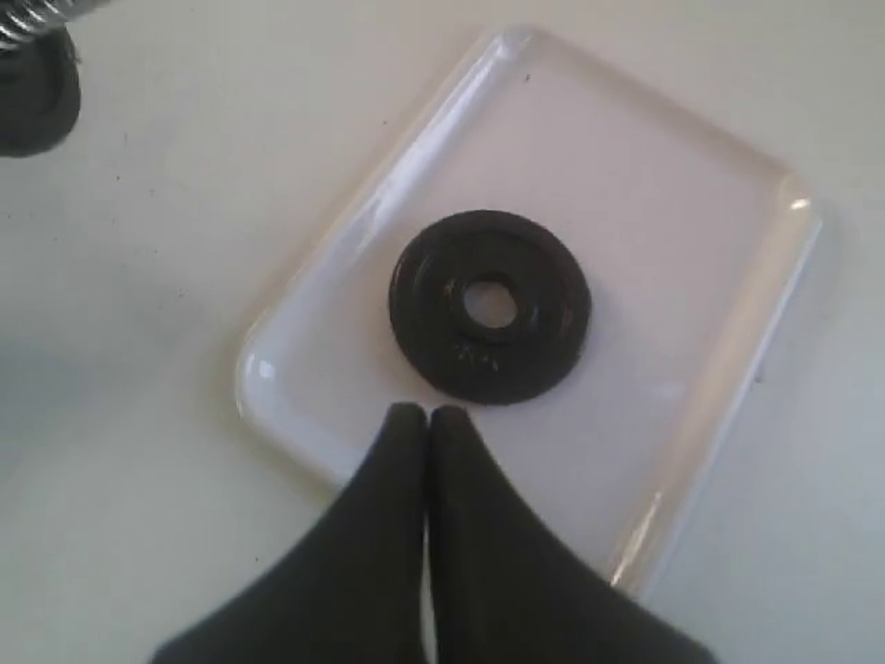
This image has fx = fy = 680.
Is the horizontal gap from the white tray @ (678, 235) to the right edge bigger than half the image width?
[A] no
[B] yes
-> A
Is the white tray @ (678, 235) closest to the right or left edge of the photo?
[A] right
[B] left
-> A
